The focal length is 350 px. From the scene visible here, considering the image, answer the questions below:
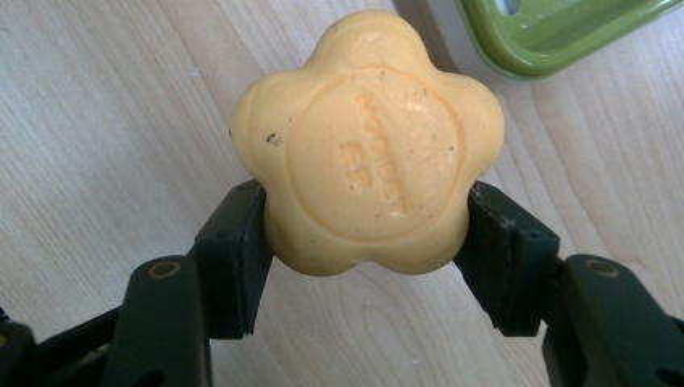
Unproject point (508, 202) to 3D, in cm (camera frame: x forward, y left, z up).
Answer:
(7.9, -3.8, -0.2)

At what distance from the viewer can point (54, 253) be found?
14.1cm

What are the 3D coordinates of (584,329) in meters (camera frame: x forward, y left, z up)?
(0.056, -0.039, -0.022)

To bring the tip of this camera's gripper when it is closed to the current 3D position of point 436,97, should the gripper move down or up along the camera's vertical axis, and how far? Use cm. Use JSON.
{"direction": "up", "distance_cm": 2.4}

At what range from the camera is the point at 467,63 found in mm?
133

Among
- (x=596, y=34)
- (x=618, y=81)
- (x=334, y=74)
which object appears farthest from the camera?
(x=618, y=81)

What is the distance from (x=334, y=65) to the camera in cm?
6.3

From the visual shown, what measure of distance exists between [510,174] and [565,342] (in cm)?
10.8

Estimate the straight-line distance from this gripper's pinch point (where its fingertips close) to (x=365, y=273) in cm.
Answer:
5.3

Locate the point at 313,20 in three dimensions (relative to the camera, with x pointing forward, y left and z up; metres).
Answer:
(0.142, 0.011, 0.070)

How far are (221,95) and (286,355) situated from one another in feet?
0.378

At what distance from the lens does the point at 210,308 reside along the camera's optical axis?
0.067m

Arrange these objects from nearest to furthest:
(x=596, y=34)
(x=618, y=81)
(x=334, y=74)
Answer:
1. (x=334, y=74)
2. (x=596, y=34)
3. (x=618, y=81)

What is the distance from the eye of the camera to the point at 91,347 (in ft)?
0.204

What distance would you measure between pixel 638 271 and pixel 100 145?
9.78 inches

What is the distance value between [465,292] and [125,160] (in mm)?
158

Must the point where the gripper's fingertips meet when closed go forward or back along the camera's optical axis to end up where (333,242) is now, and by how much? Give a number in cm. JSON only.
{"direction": "back", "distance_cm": 4.4}

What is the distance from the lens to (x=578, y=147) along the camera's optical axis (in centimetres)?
16.1

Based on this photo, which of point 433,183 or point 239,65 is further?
point 239,65

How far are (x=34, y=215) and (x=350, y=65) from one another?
5.85 inches

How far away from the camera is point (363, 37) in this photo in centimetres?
6.3

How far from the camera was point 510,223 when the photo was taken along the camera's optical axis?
0.230ft

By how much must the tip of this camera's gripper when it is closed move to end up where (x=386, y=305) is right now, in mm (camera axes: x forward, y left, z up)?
(47, -12, -44)

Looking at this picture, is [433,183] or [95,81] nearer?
[433,183]

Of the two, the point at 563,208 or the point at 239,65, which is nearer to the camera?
the point at 239,65

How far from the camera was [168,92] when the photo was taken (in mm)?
139

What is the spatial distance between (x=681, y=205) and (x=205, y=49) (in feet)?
0.752
